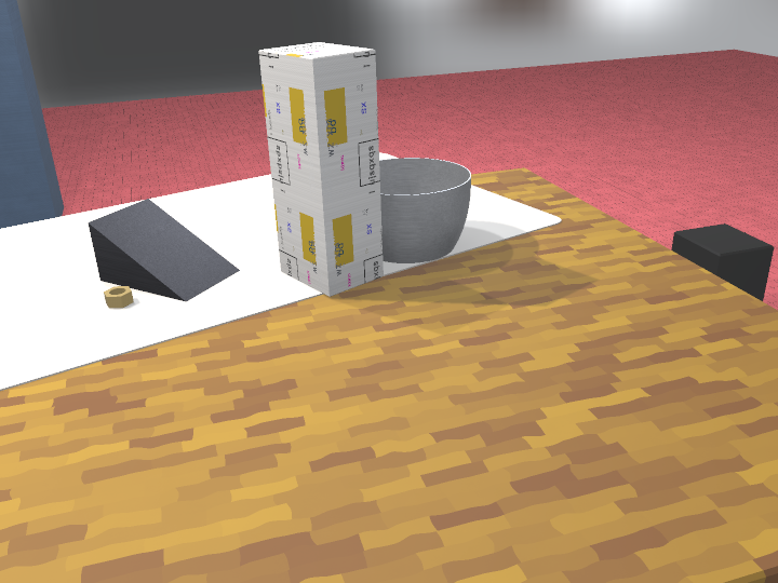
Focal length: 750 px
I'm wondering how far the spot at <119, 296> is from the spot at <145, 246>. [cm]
around 5.6 centimeters
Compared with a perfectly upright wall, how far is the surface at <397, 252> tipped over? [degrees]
around 22 degrees
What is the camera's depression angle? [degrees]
around 25 degrees
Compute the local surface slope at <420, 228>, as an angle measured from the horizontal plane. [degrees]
around 81 degrees
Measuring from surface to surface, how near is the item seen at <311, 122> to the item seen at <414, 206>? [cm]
around 0.5 centimeters
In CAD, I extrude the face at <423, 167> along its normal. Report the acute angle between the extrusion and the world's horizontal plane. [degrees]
around 1 degree
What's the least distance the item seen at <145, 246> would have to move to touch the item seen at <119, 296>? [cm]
around 1.3 centimeters
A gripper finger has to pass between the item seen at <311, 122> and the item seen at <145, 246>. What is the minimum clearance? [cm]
around 3.6 centimeters
